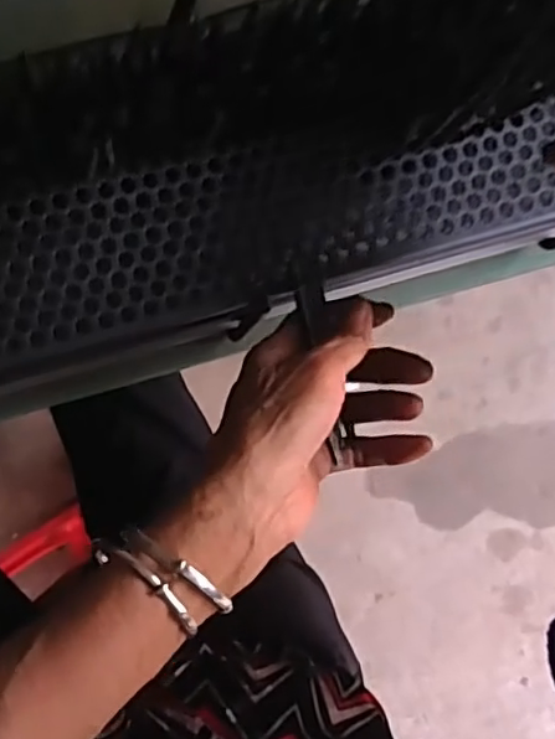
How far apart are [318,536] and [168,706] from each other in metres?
0.69

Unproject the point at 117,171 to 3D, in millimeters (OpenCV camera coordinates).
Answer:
(-82, -97, 379)

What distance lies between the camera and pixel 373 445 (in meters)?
0.38

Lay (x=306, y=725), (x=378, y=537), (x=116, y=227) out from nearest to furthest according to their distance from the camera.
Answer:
(x=116, y=227) → (x=306, y=725) → (x=378, y=537)

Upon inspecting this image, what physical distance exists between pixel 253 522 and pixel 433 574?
958 mm

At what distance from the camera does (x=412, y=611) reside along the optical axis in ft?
3.61

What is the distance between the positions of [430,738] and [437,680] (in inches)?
4.26

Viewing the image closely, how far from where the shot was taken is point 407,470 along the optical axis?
1150 mm

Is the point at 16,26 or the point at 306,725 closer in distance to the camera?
the point at 306,725

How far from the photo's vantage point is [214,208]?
0.39 metres

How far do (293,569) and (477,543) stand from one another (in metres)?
0.75

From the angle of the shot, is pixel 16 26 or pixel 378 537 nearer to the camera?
pixel 16 26

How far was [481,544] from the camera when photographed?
117.6 cm

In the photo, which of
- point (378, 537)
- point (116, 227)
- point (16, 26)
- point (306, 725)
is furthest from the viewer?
point (378, 537)

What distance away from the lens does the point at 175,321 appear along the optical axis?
1.240ft

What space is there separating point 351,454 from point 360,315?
0.224ft

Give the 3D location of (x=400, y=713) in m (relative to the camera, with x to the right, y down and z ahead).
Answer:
(0.181, 0.513, 1.067)

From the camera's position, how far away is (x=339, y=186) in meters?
0.42

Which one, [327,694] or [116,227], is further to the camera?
[327,694]

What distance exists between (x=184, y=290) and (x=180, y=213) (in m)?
0.04

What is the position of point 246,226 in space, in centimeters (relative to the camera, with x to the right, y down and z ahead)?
(-1.9, -7.1, 39.8)

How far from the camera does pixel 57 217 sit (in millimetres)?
366

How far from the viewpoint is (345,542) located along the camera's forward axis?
3.540 feet
